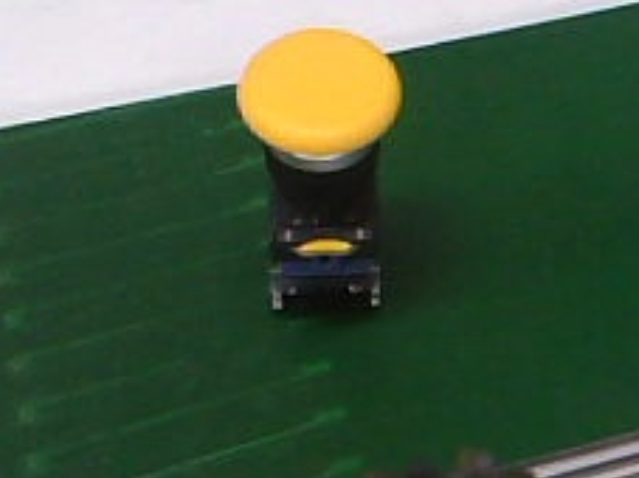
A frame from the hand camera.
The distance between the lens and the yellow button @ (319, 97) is 31.2 cm.
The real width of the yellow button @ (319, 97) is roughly 3.7 cm.
